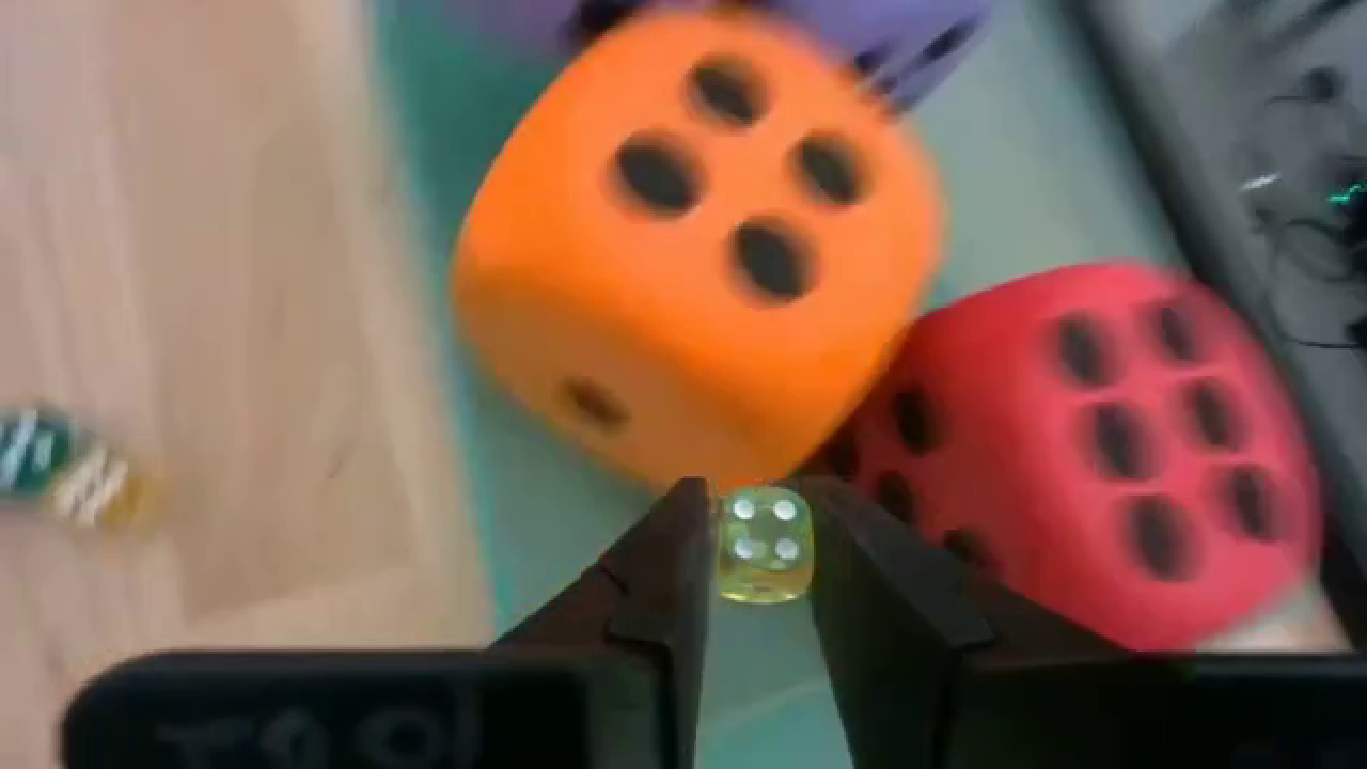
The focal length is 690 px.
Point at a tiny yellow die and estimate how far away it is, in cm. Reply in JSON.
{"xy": [763, 543], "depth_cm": 9.6}
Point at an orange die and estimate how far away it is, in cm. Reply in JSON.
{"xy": [697, 233], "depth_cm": 11.8}
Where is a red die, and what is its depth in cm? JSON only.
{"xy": [1103, 451], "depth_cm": 12.9}
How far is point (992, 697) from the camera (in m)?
0.05
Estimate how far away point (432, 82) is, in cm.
20.2
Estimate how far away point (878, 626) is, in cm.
7.3
